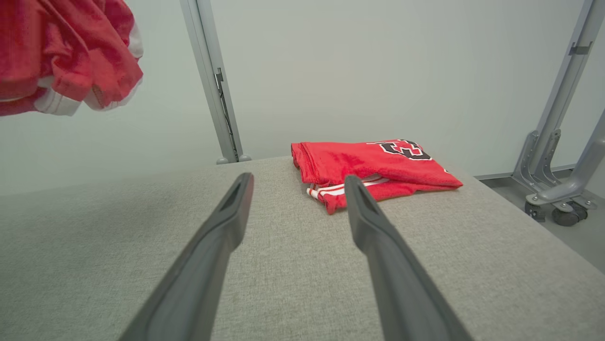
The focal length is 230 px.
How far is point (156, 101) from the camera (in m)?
0.622
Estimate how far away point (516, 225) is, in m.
0.246
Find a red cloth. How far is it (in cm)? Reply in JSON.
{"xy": [398, 171], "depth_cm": 29.9}
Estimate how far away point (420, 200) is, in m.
0.287
